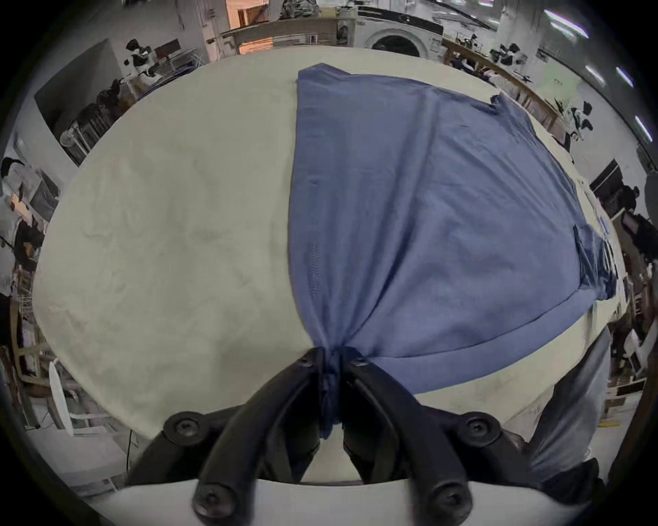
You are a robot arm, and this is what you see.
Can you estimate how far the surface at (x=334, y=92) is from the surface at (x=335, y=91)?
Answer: ~0.004 metres
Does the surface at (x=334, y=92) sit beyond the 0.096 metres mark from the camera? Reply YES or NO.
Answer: YES
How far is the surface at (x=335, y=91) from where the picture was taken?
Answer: ~0.199 metres
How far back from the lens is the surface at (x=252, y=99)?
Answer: ~0.204 metres
